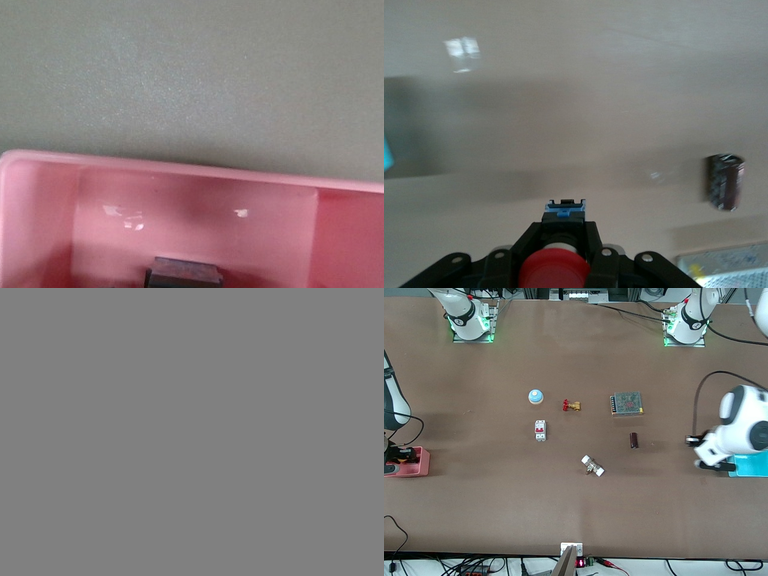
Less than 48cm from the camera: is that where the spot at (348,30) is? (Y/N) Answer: Y
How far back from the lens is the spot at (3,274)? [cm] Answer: 13.0cm
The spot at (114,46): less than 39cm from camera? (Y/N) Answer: Y
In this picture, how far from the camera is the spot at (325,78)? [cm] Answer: 20.0cm
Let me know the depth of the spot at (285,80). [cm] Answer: 20.0cm
